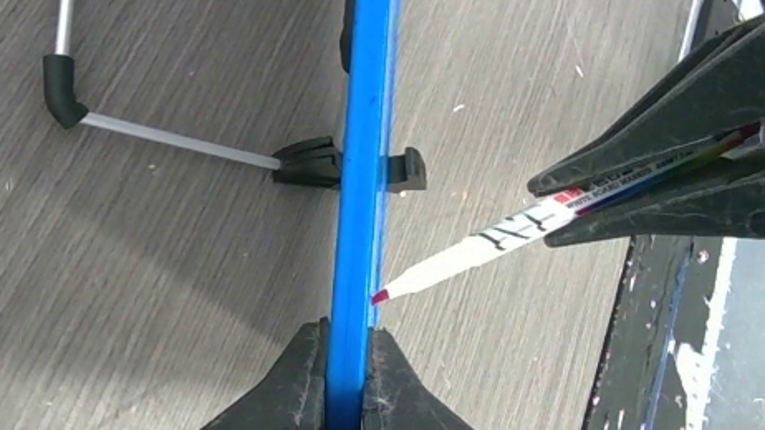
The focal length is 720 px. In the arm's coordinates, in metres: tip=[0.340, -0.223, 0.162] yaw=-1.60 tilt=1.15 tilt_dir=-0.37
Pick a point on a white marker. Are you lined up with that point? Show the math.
White marker: pixel (535, 222)
Going straight down, the gripper lands at: (111, 354)
Offset right in the picture ~ 0.093 m
Offset up in the picture ~ 0.041 m
Picture right, in the arm's axes = (cos(yaw), sin(yaw)) = (cos(-1.60), sin(-1.60)) = (-0.029, -1.000)
Picture up, in the arm's axes = (-sin(yaw), cos(yaw)) = (1.000, -0.029)
Move = offset right * picture right + offset up * picture up = 0.093 * (-0.029, -1.000) + 0.041 * (1.000, -0.029) = (0.038, -0.094) m
Goal = tip + move = (0.340, -0.223) + (0.038, -0.094) = (0.378, -0.317) m
Length of the move = sqrt(0.038**2 + (-0.094)**2) = 0.101 m
Lined up (within 0.02 m)? 0.101 >= 0.02, so no
